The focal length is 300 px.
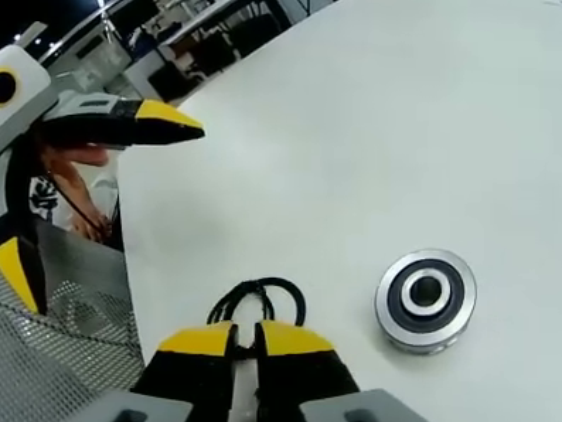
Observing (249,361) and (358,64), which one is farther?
(358,64)

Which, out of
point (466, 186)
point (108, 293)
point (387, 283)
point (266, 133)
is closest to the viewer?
point (387, 283)

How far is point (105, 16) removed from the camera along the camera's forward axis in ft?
13.10

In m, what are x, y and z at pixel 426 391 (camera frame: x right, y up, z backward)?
(0.060, -0.071, -0.092)

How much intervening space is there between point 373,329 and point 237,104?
1.050ft

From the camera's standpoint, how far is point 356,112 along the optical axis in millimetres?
233

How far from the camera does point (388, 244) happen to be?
5.74 inches

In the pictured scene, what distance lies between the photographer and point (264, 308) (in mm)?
152

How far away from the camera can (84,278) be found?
21.4cm

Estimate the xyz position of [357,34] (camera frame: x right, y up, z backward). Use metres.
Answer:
(0.114, 0.235, -0.350)

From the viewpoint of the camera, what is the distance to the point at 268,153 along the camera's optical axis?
0.25 m

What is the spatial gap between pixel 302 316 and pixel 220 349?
0.06m

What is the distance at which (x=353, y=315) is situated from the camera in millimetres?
130

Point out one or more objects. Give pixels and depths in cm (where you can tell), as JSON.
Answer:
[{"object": "thin black rubber rings", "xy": [259, 298]}, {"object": "small round metal wheel", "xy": [426, 298], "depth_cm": 10.2}]

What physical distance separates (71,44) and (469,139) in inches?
245.35

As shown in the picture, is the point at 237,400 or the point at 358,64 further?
the point at 358,64

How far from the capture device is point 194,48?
3260 millimetres

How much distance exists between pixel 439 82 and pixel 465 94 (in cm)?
2.9
